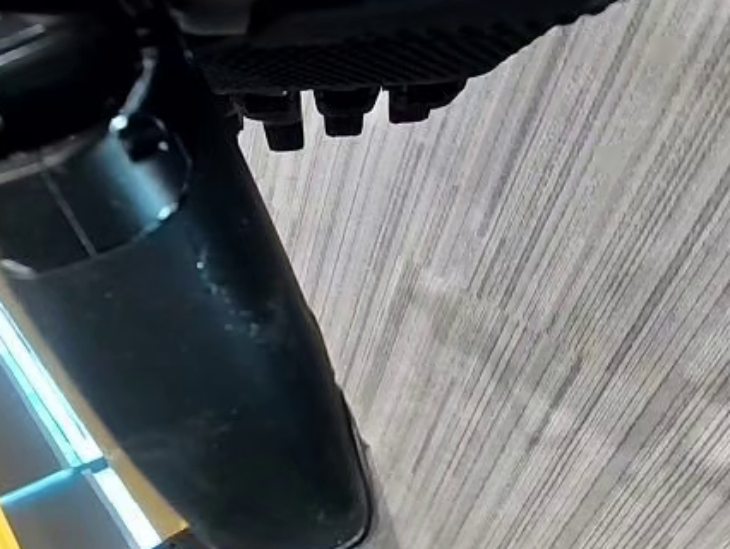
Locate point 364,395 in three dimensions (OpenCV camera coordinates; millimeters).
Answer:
(-4, 216, 934)

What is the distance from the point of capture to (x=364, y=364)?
92.4cm

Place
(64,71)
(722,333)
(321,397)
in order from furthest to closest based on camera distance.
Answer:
(722,333)
(321,397)
(64,71)

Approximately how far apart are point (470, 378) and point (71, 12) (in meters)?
0.791

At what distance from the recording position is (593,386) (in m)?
0.689

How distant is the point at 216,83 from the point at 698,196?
2.108 ft

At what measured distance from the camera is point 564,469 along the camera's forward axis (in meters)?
0.730

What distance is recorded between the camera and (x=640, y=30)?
60.2 centimetres

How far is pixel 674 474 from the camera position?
2.149 feet

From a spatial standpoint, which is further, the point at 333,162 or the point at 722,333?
the point at 333,162

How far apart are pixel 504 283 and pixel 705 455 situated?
0.934 feet

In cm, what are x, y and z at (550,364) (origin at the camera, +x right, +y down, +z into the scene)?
(23.8, 11.7, 71.6)

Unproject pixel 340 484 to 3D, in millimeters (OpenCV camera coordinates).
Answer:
(-5, 37, 91)

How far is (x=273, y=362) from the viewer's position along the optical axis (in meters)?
0.075

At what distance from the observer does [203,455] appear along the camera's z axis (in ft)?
0.250

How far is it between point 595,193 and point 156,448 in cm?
66.2

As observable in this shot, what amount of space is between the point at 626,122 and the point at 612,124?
13mm

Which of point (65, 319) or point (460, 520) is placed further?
point (460, 520)

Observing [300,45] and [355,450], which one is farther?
[355,450]

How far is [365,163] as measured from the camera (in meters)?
0.864

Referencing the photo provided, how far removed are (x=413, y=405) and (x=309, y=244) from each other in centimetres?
34.7

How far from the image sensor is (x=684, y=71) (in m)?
0.585

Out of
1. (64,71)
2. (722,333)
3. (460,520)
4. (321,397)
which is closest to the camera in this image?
(64,71)
